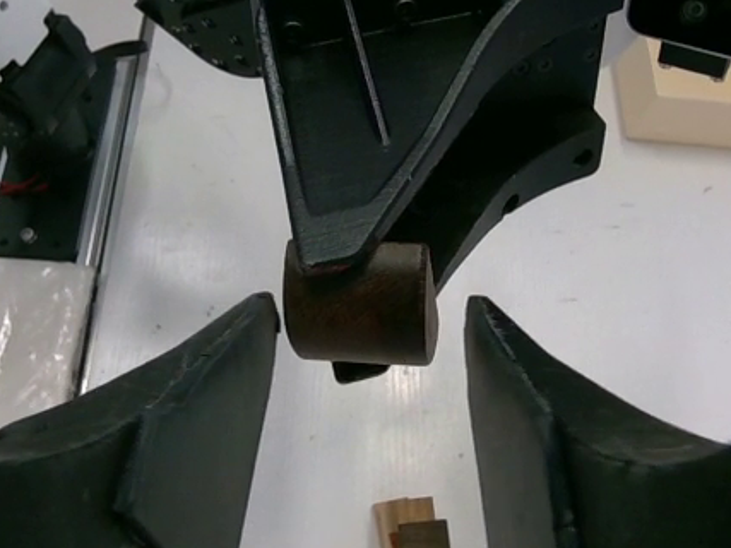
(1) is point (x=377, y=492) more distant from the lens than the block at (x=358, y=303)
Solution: Yep.
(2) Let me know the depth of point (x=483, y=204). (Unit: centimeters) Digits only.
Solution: 18.9
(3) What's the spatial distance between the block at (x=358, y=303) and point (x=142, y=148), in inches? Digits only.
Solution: 19.8
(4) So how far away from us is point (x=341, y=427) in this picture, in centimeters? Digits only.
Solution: 51.5
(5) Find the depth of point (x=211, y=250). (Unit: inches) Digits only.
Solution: 22.0
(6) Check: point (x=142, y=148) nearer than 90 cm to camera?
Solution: Yep.
